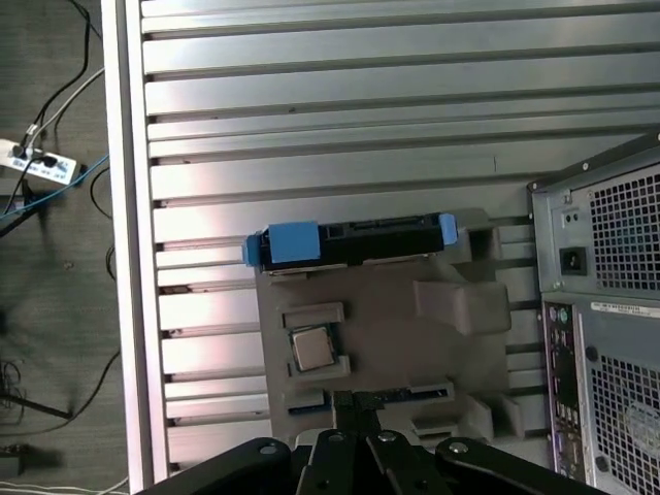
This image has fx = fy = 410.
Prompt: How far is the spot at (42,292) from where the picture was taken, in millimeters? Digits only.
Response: 1189

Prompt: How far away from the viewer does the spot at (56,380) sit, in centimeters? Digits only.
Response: 118.1

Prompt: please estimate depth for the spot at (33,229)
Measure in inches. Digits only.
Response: 47.1

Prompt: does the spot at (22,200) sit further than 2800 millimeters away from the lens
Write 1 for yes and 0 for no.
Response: 0

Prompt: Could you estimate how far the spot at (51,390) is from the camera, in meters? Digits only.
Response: 1.179

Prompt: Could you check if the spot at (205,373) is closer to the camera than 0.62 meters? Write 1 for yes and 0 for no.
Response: 1

